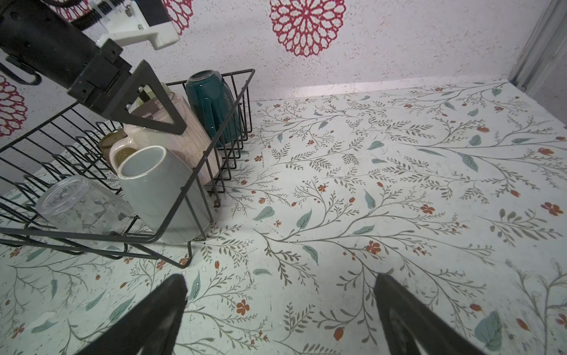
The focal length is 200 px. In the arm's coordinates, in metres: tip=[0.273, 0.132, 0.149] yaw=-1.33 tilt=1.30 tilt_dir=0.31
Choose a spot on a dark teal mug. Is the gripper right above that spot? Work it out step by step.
Dark teal mug: at (209, 96)
Going straight down, the gripper lands at: (311, 343)
Error right in the picture ≈ -0.126 m
Error up in the picture ≈ 0.297 m
Picture right, in the arm's axes = (cos(yaw), sin(yaw)) = (cos(-1.33), sin(-1.33)) = (0.238, -0.971)
Picture up, in the arm's axes = (-sin(yaw), cos(yaw)) = (0.971, 0.238)
Move = error right * picture right + error up * picture up = -0.126 * (0.238, -0.971) + 0.297 * (0.971, 0.238) = (0.258, 0.193) m
New position = tip + move = (0.273, 0.132) + (0.258, 0.193) = (0.531, 0.325) m
Distance to move = sqrt(0.258^2 + 0.193^2) = 0.322 m
Lined up (within 0.02 m)? 0.322 >= 0.02, so no
